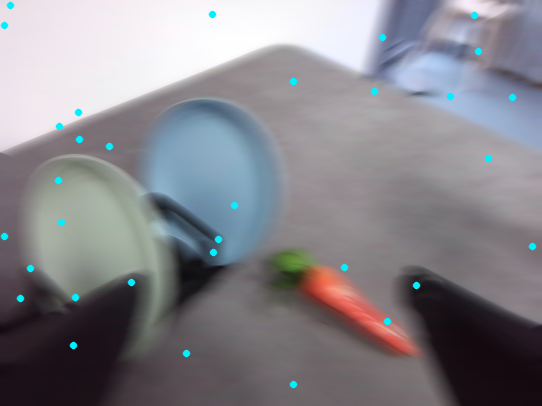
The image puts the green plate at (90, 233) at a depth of 0.401 m.
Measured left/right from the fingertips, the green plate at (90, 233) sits 0.194 m left.
